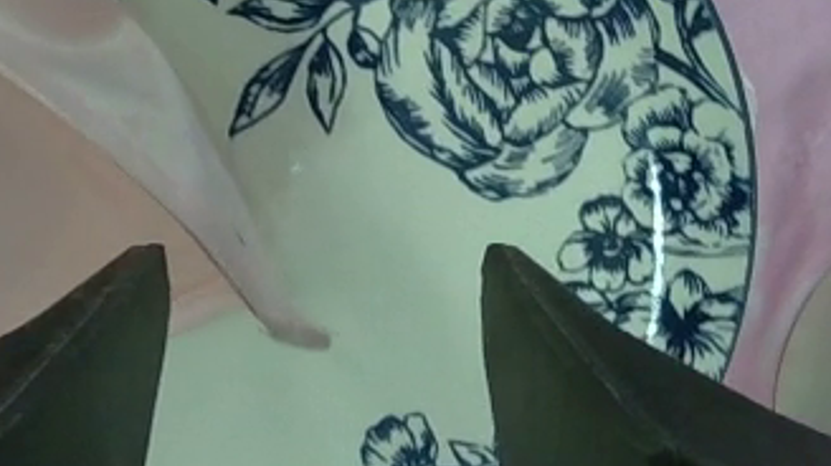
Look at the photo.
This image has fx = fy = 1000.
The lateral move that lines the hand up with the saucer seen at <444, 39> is 0.026 m to the right.
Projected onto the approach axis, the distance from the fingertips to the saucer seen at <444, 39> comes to 0.076 m.
